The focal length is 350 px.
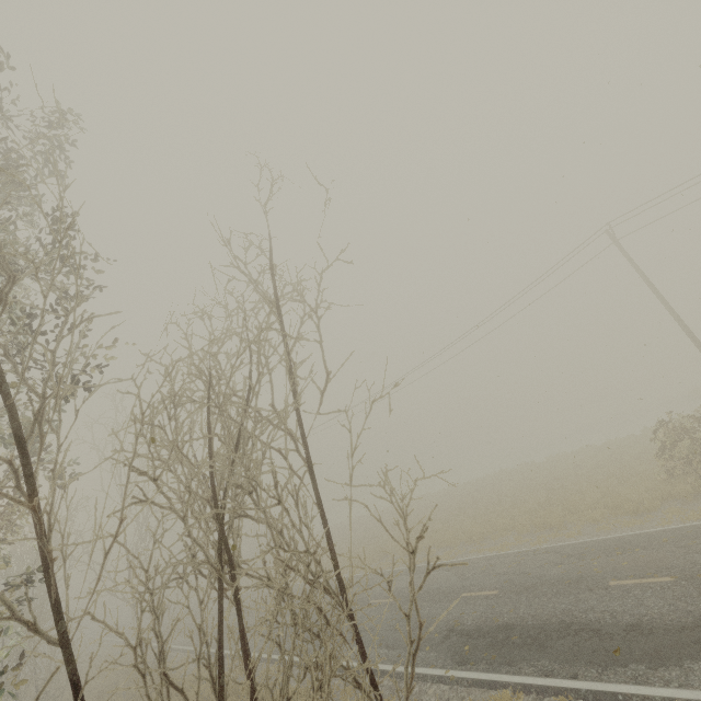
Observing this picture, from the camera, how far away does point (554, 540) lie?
577 inches

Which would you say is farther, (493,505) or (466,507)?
(466,507)

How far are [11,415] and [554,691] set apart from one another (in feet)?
35.1

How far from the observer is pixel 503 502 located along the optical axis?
2300cm

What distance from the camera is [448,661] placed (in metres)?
9.53

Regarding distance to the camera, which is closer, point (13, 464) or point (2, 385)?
point (2, 385)

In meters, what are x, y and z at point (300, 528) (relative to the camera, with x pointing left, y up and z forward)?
(0.68, -2.41, 4.75)

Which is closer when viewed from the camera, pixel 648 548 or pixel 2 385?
pixel 2 385

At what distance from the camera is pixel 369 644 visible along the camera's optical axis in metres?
12.2

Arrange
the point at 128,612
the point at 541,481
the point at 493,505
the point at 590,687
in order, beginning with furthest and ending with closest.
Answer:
the point at 128,612
the point at 541,481
the point at 493,505
the point at 590,687

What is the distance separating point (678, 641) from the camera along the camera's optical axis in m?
7.01

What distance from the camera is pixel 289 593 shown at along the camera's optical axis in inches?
179

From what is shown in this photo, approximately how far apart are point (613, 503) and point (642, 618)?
8157 millimetres

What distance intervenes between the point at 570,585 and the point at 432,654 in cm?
454

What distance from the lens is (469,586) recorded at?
13117 mm

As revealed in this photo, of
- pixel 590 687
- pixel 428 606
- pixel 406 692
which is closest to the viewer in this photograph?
pixel 406 692

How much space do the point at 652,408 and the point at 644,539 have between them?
34.8 meters

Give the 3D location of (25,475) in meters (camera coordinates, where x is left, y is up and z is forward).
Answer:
(3.39, -1.31, 3.66)

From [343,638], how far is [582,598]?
27.8 ft
